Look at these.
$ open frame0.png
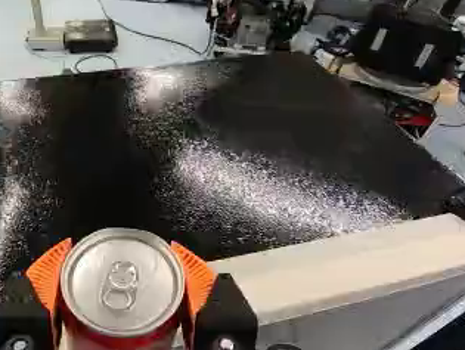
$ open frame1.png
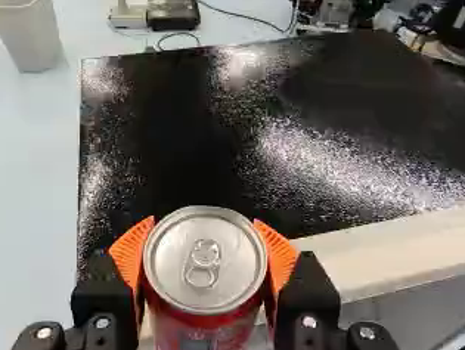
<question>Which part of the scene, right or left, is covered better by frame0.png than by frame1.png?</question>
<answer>right</answer>
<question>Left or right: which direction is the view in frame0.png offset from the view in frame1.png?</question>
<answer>right</answer>
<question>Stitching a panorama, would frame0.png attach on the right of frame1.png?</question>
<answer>yes</answer>
